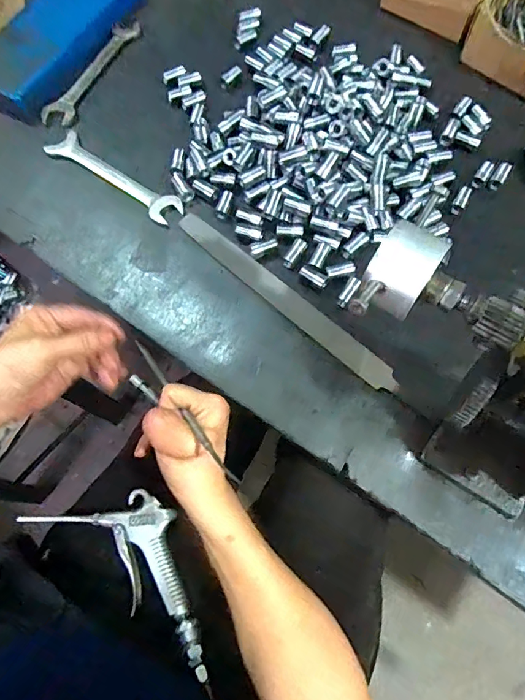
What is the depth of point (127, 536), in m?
0.423
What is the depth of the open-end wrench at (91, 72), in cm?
51.8
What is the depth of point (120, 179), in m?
0.460
